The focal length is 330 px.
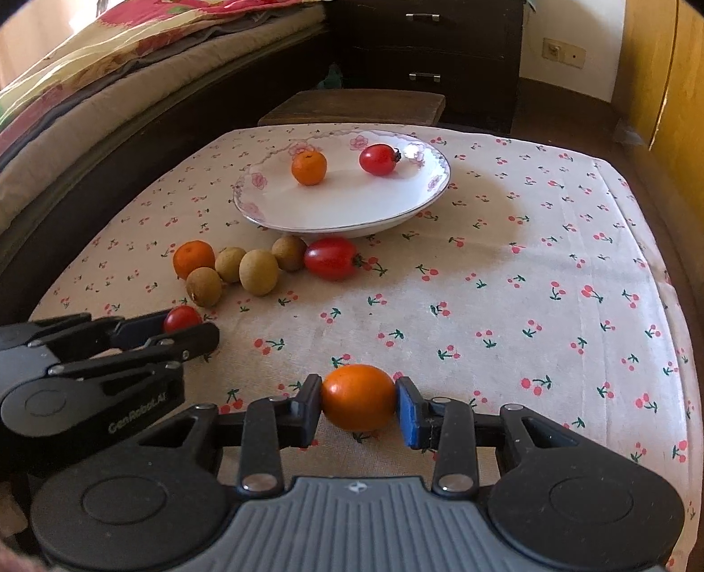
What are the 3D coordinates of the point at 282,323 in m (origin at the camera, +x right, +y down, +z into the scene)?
(-0.045, 0.024, 0.210)

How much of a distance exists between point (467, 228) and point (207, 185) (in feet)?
0.937

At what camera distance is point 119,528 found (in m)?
0.034

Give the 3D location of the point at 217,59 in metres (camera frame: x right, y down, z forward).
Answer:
(-0.243, -0.414, 0.467)

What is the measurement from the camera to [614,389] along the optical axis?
146mm

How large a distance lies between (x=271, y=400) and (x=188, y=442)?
3.5 centimetres

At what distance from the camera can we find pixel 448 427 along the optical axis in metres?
0.078

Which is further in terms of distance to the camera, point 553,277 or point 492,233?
point 492,233

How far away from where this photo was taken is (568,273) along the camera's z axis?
210 mm

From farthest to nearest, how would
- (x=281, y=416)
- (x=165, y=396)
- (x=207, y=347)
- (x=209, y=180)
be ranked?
(x=209, y=180) → (x=207, y=347) → (x=165, y=396) → (x=281, y=416)

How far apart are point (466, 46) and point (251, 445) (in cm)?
103.1

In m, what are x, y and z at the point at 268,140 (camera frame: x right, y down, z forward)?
(-0.118, -0.208, 0.433)

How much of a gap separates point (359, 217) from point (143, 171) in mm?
349

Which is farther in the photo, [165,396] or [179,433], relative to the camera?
[165,396]

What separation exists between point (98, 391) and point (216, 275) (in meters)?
0.130

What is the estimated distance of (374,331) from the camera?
0.653 feet

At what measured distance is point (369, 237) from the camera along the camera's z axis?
255 millimetres

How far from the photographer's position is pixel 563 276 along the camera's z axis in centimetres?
20.9

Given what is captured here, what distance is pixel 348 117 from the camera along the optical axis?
444 mm

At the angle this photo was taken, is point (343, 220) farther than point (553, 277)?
Yes

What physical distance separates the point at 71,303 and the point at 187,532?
324mm

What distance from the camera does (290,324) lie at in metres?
0.208

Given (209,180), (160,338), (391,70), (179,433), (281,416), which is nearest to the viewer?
(179,433)
